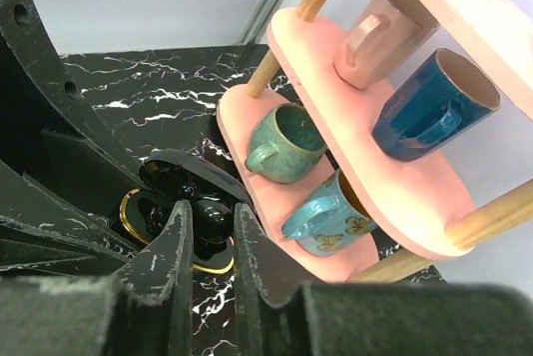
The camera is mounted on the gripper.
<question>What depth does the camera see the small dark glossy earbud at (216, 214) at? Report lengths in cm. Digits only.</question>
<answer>15.6</answer>
